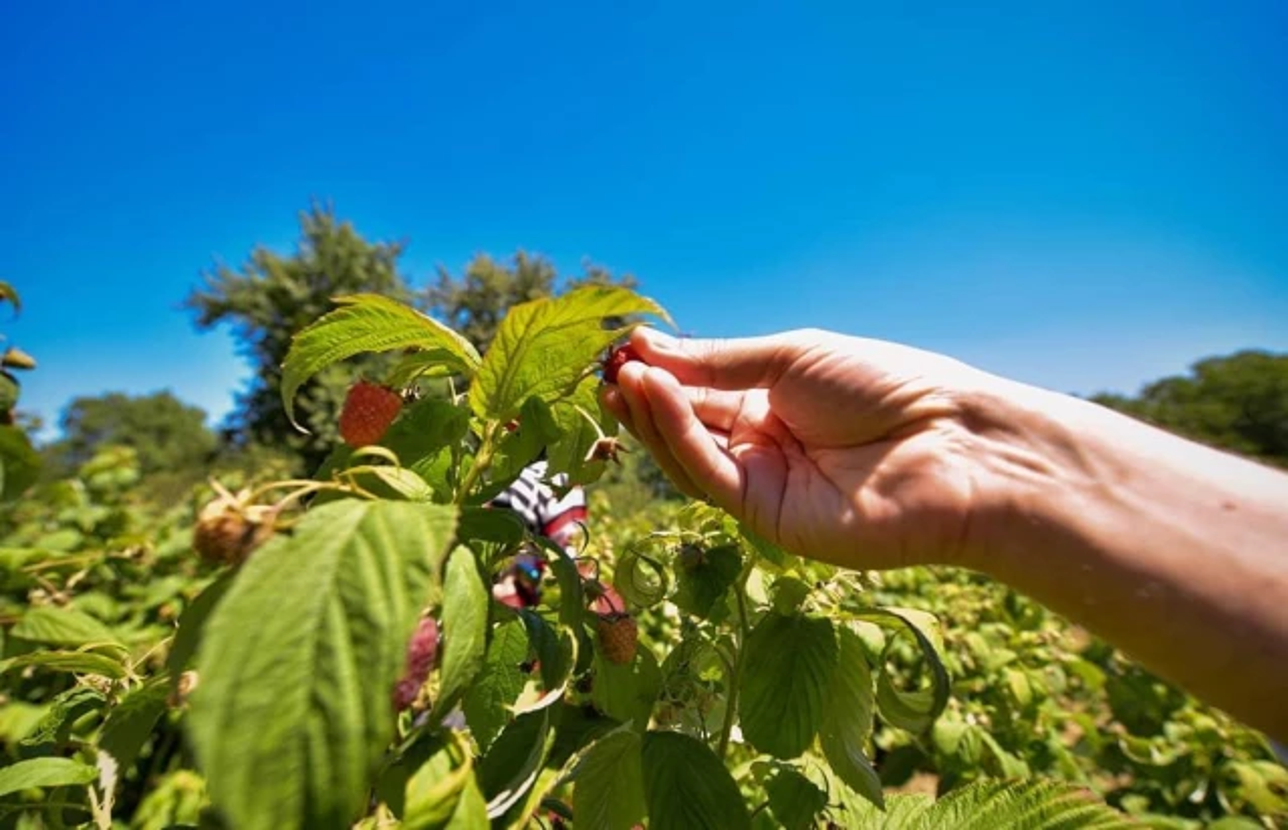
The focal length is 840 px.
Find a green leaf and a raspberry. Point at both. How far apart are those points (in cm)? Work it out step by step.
Green leaf: at (549, 347), depth ≈ 26.5 cm
Raspberry: at (418, 663), depth ≈ 20.9 cm
Offset across the image ≈ 8.8 cm
Depth offset = 26.5 - 20.9 = 5.6 cm
Total distance = sqrt(offset across the image^2 + depth offset^2) = sqrt(8.8^2 + 5.6^2) = 10.4 cm
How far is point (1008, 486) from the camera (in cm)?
33.8
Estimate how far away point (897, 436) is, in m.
0.368
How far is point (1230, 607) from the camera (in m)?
0.294
